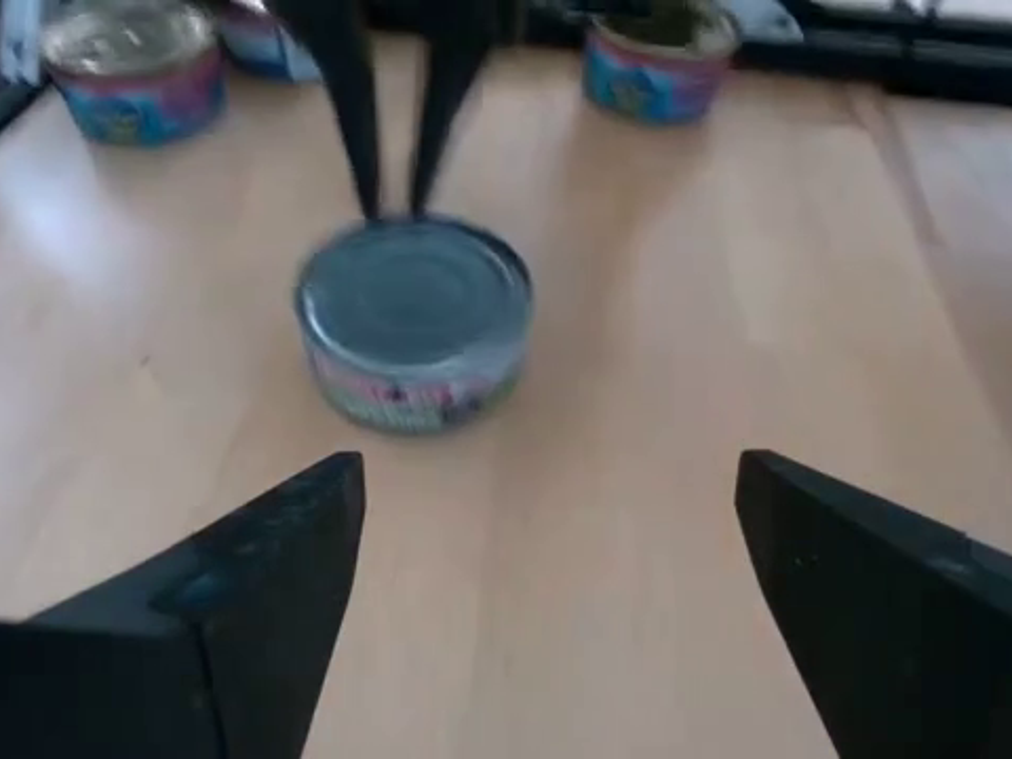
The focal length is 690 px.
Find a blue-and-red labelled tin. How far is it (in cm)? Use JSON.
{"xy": [654, 83], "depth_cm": 37.7}
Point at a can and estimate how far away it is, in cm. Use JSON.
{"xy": [414, 302], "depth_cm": 23.9}
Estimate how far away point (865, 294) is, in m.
0.31
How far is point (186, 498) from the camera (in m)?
0.23
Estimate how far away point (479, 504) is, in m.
0.23
